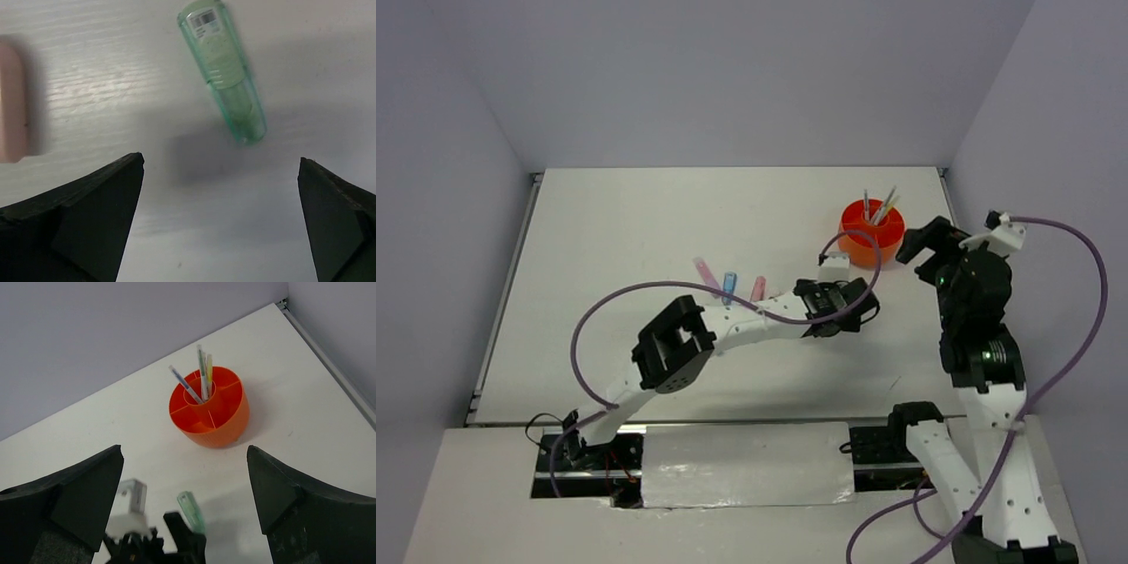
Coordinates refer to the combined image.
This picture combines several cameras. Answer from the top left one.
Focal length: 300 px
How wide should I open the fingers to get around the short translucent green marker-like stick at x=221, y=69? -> 2.8 centimetres
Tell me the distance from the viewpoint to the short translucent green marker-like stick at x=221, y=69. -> 17.2 centimetres
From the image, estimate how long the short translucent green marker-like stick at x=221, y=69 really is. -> 8.8 centimetres
